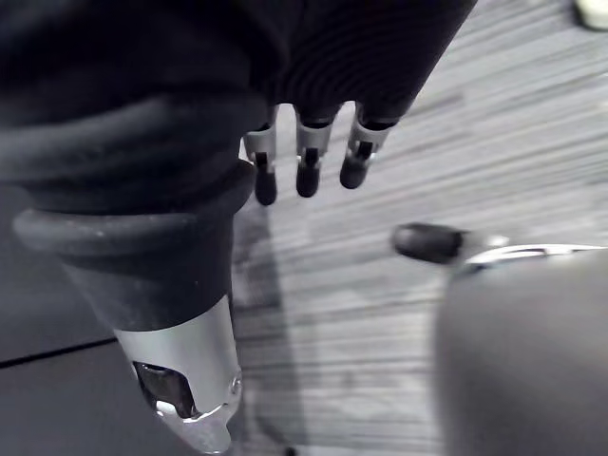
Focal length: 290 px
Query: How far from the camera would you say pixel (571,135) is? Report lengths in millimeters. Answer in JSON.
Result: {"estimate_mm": 476}
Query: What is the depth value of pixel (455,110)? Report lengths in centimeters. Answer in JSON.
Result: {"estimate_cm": 55.5}
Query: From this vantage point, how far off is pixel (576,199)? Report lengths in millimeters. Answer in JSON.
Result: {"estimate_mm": 467}
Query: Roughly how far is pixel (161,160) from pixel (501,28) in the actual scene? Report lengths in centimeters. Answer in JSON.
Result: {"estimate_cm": 73.9}
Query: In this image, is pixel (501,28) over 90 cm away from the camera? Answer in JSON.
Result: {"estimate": false}
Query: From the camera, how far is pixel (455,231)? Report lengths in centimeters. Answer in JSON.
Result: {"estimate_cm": 53.3}
